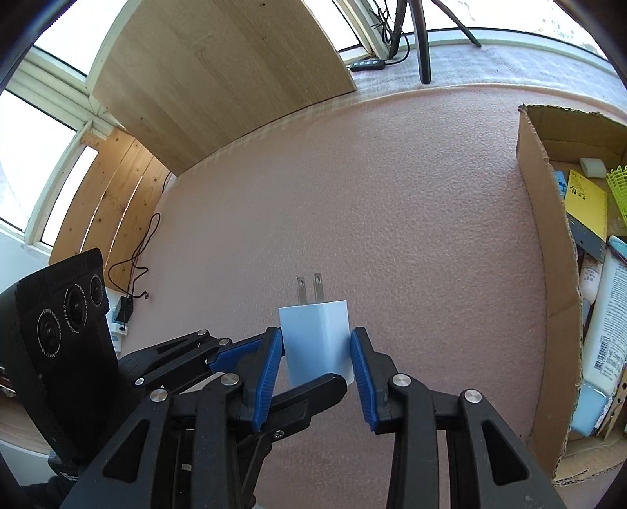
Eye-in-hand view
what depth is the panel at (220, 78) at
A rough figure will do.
Looking through the camera, the panel at (220, 78) is about 0.31 meters away.
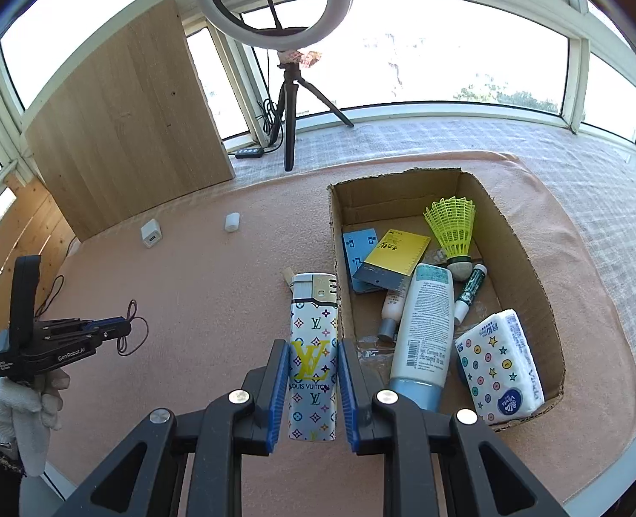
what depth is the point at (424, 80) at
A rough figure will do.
Looking through the camera, the point at (424, 80) is about 0.47 meters away.
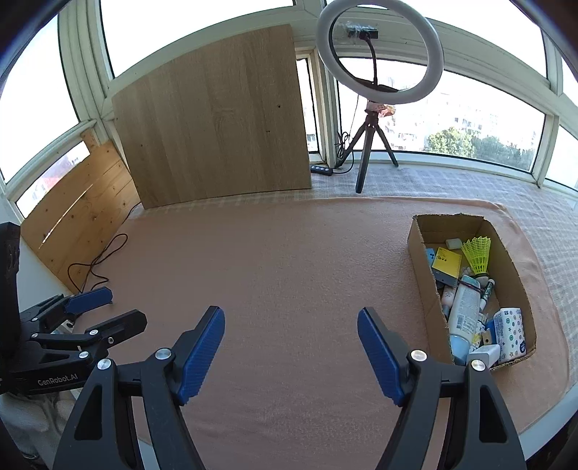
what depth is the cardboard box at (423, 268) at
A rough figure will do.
Looking through the camera, the cardboard box at (423, 268) is about 0.28 meters away.
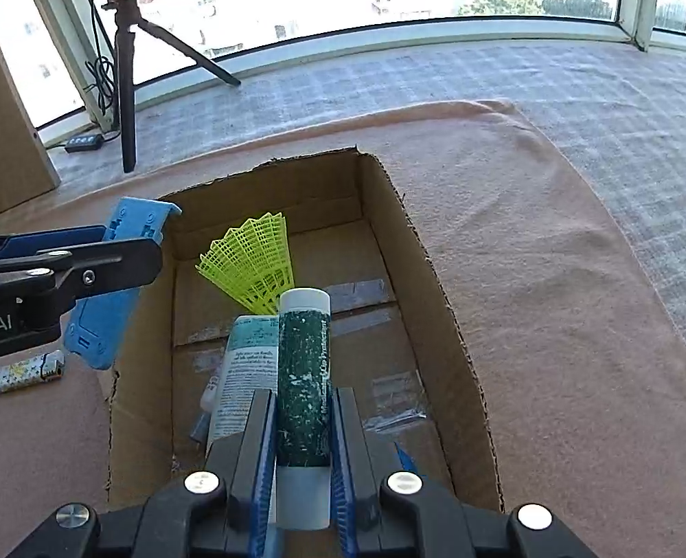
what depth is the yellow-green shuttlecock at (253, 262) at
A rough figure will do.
Looking through the camera, the yellow-green shuttlecock at (253, 262) is about 0.24 meters away.
